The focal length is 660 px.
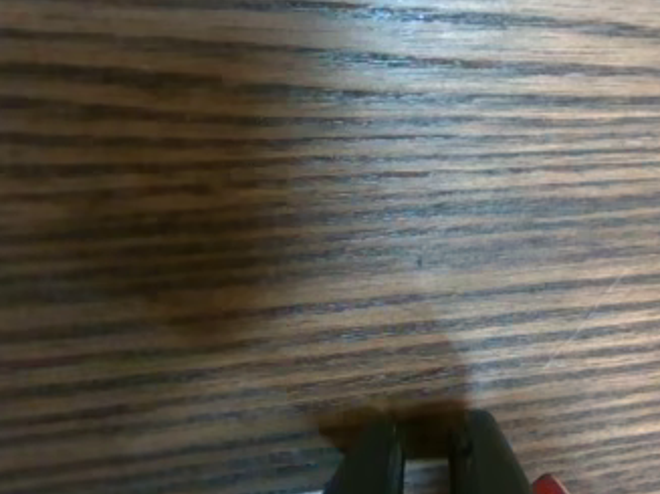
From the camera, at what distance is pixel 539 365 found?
0.098 m

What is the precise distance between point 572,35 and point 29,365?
0.268ft

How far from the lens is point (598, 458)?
10.5 centimetres

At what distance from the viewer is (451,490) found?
100 millimetres

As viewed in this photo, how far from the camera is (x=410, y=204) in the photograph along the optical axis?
0.287ft

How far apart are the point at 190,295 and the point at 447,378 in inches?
1.51

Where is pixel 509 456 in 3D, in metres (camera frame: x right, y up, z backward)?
(0.021, -0.025, -0.077)

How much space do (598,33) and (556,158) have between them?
18 millimetres

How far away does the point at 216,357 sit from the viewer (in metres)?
0.090

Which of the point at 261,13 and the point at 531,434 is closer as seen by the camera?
the point at 261,13

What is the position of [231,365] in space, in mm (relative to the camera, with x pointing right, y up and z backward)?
(-13, -16, -91)

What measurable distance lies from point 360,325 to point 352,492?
0.085 feet

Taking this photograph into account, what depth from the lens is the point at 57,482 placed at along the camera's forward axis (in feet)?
0.301

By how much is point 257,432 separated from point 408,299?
1.10 inches

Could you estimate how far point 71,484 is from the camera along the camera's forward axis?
0.092m

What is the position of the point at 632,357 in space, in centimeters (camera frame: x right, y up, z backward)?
(4.8, -1.8, -10.0)

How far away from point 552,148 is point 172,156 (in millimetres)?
50

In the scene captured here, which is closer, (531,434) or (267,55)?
(267,55)

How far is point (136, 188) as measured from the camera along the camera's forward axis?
82 mm

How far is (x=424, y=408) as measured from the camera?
3.82 inches

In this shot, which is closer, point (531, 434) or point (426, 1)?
point (426, 1)
